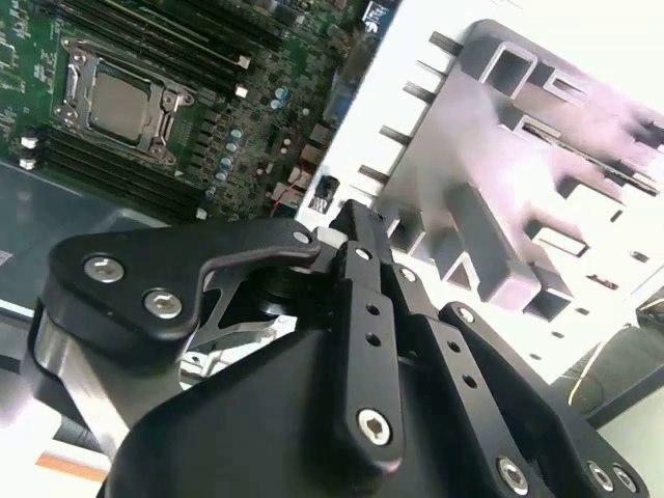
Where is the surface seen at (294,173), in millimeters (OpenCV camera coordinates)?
(-29, -57, 324)

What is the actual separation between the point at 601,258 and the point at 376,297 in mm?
403

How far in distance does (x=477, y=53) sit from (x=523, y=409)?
0.276 metres

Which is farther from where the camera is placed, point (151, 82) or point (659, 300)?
point (659, 300)

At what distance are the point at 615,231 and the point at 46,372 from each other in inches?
17.90

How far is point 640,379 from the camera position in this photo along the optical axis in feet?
5.320

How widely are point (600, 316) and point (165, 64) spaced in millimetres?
496

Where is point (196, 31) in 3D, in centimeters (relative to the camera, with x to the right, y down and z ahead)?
(-9.7, -15.6, 29.6)

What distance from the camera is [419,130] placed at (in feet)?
1.128

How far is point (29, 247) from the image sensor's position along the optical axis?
296mm

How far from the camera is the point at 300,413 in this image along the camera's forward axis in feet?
0.229

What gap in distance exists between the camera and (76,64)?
308 mm

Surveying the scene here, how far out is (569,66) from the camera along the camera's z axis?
0.313 metres

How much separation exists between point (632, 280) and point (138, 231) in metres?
0.490

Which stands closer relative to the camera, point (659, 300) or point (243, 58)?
point (243, 58)

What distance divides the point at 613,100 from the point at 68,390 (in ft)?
1.300

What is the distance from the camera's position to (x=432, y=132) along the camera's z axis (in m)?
0.344

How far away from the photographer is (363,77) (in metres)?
0.171

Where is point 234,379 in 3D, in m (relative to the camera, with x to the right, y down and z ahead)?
(-0.016, 0.023, 0.070)

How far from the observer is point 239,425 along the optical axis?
0.205 feet

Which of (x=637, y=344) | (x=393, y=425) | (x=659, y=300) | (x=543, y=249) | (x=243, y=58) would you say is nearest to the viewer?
(x=393, y=425)

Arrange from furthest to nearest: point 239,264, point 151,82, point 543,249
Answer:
point 543,249 → point 151,82 → point 239,264

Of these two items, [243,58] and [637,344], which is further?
[637,344]
